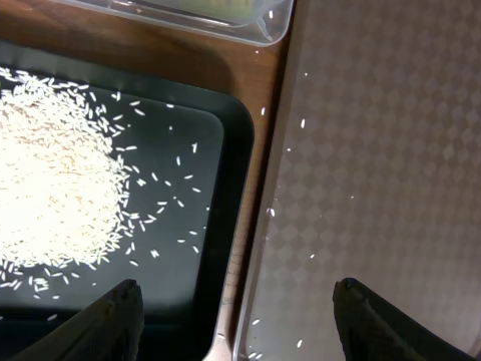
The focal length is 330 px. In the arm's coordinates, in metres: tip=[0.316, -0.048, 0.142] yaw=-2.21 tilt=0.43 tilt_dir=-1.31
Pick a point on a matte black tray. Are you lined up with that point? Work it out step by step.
Matte black tray: at (207, 120)
Where the gripper would land: (178, 202)
Error right in the image ≈ 0.021 m
Error up in the image ≈ 0.059 m
Image right, in the arm's axes = (cos(yaw), sin(yaw)) = (cos(-2.21), sin(-2.21)) = (-0.597, -0.803)
Image up, in the arm's axes = (-sin(yaw), cos(yaw)) = (0.803, -0.597)
Move = error right × image right + error up × image up = 0.021 × (-0.597, -0.803) + 0.059 × (0.803, -0.597) = (0.035, -0.052) m
Goal = tip + move = (0.316, -0.048) + (0.035, -0.052) = (0.351, -0.100) m
Distance to move = √(0.035² + (-0.052)²) = 0.063 m
Lined up (within 0.02 m)? 0.063 ≥ 0.02, so no
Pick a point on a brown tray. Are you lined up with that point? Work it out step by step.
Brown tray: at (410, 175)
Where the gripper would land: (178, 202)
Error right in the image ≈ 0.203 m
Error up in the image ≈ 0.017 m
Image right, in the arm's axes = (cos(yaw), sin(yaw)) = (cos(-2.21), sin(-2.21)) = (-0.597, -0.803)
Image up, in the arm's axes = (-sin(yaw), cos(yaw)) = (0.803, -0.597)
Move = error right × image right + error up × image up = 0.203 × (-0.597, -0.803) + 0.017 × (0.803, -0.597) = (-0.108, -0.173) m
Goal = tip + move = (0.316, -0.048) + (-0.108, -0.173) = (0.208, -0.221) m
Distance to move = √((-0.108)² + (-0.173)²) = 0.204 m
Lined up (within 0.02 m)? 0.204 ≥ 0.02, so no
